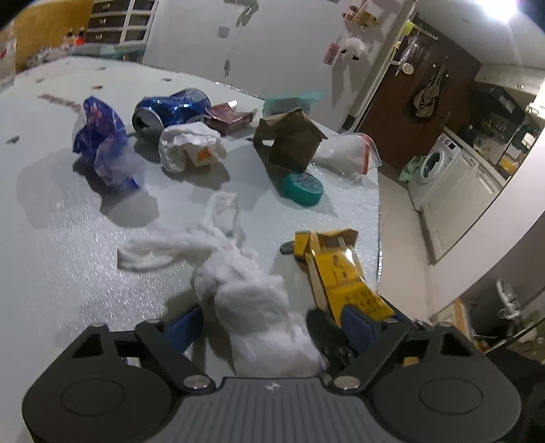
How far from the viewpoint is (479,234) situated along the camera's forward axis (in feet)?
3.949

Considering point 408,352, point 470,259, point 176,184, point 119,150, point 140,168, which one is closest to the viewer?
point 408,352

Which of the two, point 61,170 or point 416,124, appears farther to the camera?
point 416,124

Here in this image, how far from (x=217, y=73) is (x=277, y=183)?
1.052m

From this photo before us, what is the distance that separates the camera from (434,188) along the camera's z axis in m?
2.070

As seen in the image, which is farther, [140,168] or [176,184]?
[176,184]

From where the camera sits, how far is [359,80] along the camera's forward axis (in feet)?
2.710

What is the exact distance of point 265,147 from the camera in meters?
0.359

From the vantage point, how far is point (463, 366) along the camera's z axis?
5.5 cm

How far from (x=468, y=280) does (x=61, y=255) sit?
1.666m

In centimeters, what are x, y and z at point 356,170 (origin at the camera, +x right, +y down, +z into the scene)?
(13.2, -12.3, 37.1)

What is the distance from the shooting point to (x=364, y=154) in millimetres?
372

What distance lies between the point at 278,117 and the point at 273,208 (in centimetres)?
10.5

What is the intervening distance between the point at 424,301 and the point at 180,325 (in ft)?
5.725

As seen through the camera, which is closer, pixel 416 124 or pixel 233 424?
pixel 233 424

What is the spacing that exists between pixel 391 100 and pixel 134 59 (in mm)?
2685

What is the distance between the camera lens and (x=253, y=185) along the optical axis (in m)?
0.283

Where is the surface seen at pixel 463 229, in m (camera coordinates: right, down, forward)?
(1.366, -0.134, 1.434)

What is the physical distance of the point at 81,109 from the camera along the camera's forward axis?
190 mm

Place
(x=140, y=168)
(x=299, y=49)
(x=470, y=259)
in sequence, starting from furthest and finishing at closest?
1. (x=470, y=259)
2. (x=299, y=49)
3. (x=140, y=168)

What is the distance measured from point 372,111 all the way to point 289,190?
2.989 metres

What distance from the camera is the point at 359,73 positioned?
80.7 cm

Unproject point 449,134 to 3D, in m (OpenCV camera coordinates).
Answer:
(1.911, -1.226, 2.038)
